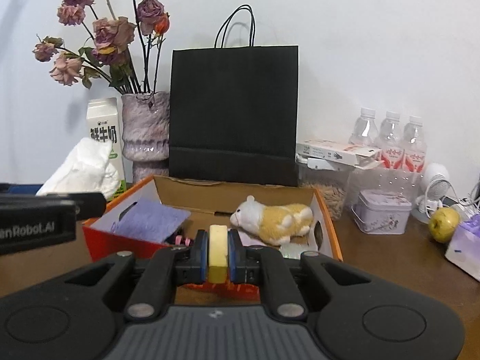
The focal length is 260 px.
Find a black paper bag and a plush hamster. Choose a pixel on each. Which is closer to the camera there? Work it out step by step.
Black paper bag: pixel (233, 113), depth: about 45.8 cm
Plush hamster: pixel (276, 219), depth: about 37.4 cm
Comparison: 37.4 < 45.8
Closer to the camera: plush hamster
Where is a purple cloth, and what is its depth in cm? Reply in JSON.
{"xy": [151, 219], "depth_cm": 38.8}
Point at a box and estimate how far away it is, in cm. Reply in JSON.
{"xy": [326, 220], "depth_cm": 33.2}
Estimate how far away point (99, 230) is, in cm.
29.5
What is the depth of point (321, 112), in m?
0.508
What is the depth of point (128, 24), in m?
0.384
